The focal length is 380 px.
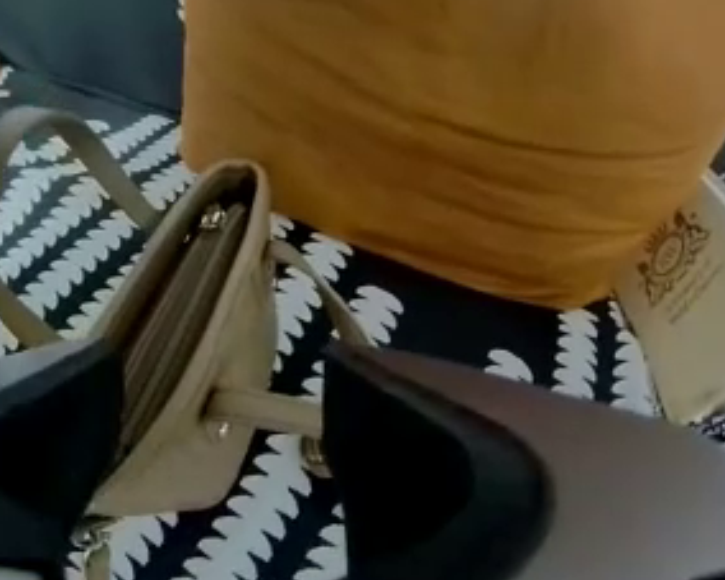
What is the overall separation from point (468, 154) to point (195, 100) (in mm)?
272

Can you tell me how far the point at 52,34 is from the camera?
0.433m

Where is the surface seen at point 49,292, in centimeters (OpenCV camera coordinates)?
(-30.8, 2.5, 31.7)

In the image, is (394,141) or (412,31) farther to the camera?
(394,141)

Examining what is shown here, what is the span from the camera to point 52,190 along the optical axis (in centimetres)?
37.2

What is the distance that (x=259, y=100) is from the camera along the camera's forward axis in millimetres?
311

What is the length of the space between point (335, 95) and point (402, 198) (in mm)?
119

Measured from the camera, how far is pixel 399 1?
9.17 inches

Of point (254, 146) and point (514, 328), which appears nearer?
point (254, 146)

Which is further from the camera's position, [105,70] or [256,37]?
[105,70]

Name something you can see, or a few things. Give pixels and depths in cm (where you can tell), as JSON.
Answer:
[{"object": "backpack", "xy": [182, 335]}, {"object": "book", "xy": [705, 277]}, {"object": "large orange cushion", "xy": [465, 85], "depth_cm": 27.6}]

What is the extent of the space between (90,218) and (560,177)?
487mm

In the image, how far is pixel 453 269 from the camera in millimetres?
442

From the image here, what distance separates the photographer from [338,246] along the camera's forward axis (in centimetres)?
44.3

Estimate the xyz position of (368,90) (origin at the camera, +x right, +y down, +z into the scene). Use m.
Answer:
(0.013, -0.151, 0.284)

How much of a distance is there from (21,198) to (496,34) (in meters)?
0.546

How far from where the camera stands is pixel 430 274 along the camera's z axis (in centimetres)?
45.2

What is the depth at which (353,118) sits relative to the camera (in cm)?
30.6
